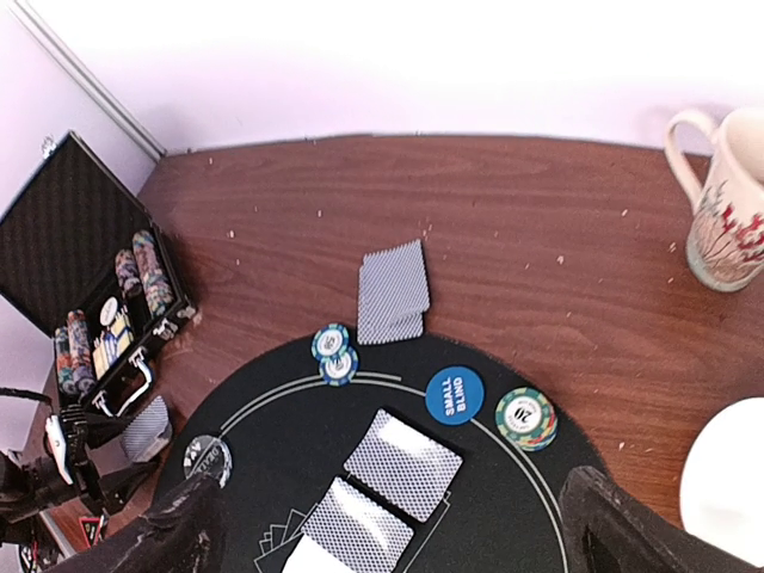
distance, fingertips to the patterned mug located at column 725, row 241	302 mm.
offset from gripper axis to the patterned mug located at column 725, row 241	Right by 254 mm / up by 24 mm.
